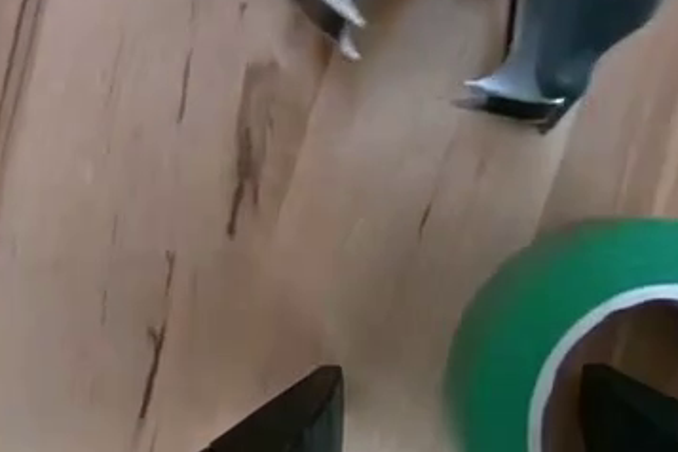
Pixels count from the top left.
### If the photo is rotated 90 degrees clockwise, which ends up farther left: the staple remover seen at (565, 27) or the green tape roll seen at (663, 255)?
The green tape roll

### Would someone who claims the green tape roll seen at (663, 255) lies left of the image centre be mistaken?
Yes

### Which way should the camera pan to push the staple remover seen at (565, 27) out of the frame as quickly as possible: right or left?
Left

